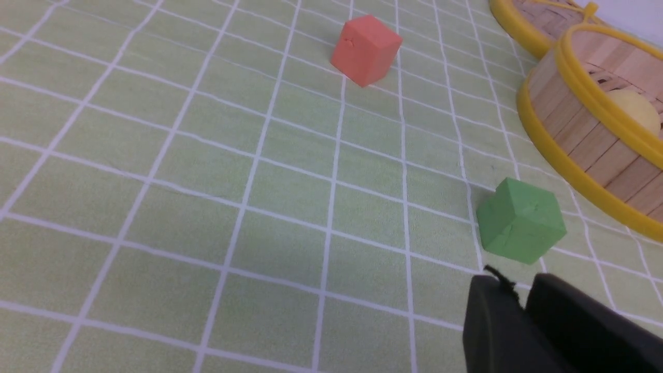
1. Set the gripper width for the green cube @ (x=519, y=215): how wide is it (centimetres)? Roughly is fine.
5
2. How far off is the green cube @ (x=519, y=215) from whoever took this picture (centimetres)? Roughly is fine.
27
